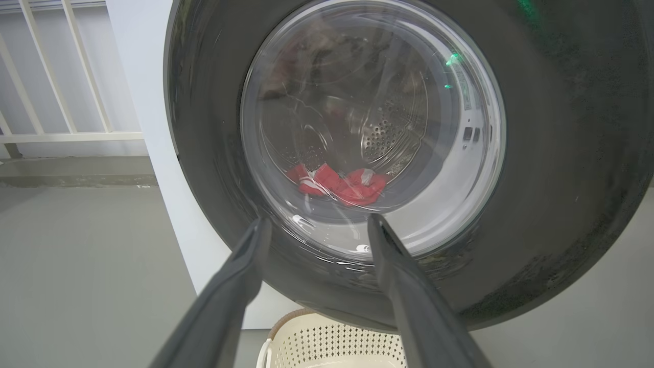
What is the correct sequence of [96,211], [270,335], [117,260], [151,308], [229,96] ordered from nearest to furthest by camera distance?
[229,96] < [270,335] < [151,308] < [117,260] < [96,211]

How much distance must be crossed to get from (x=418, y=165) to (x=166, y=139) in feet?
1.239

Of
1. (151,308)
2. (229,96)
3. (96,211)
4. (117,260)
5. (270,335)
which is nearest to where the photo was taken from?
(229,96)

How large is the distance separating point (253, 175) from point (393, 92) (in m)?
0.242

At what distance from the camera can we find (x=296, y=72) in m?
0.346

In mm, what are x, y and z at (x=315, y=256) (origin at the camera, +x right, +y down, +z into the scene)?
(-17, 126, 397)

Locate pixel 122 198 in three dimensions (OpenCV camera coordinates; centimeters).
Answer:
(-84.0, 8.9, 101.0)

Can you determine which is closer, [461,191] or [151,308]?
[461,191]

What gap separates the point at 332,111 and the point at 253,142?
130mm

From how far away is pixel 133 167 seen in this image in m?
1.111

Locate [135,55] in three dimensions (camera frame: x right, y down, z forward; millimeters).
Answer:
(-228, -145, 289)

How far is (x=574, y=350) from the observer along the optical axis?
503 millimetres

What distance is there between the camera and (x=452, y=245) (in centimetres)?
39.5

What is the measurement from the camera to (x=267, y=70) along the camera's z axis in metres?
0.329

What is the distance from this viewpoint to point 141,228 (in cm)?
84.4

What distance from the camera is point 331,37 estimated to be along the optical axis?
0.322 meters

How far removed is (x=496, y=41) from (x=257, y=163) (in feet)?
1.116

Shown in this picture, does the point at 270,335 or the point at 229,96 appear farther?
the point at 270,335

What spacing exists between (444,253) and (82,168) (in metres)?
1.482

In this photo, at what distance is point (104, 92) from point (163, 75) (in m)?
0.984

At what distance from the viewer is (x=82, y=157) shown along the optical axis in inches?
45.42

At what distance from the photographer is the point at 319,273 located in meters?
0.394

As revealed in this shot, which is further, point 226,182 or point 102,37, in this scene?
point 102,37
